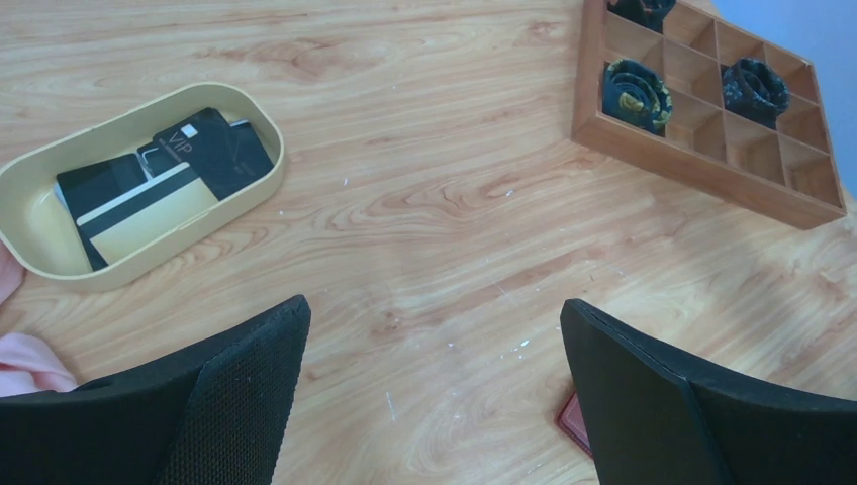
the oval tan dish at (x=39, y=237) sideways correction - 28.2cm to the left.
the oval tan dish approach depth from the gripper tips - 11.4cm.
